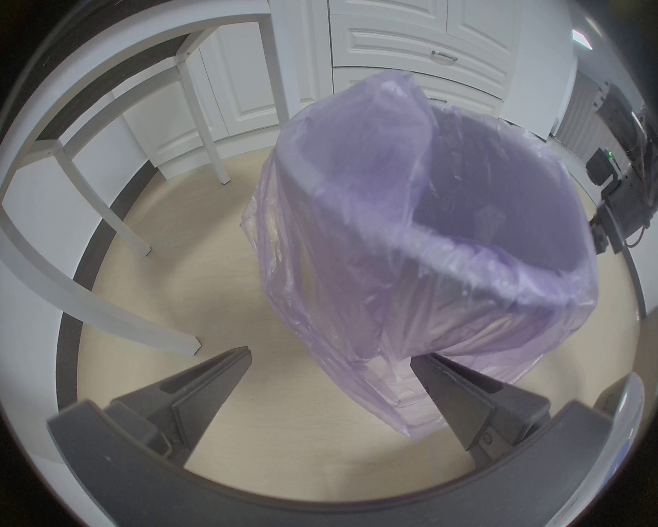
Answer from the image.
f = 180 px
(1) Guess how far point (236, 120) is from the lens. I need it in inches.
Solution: 19.0 inches.
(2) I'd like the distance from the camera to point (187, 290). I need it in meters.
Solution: 0.309 meters.
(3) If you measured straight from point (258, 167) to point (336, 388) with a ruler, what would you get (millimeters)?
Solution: 639 millimeters.
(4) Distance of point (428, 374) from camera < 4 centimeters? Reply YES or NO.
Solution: NO.
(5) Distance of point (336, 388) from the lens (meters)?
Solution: 0.217 meters.
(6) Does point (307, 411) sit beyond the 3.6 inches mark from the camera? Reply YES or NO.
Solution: YES.
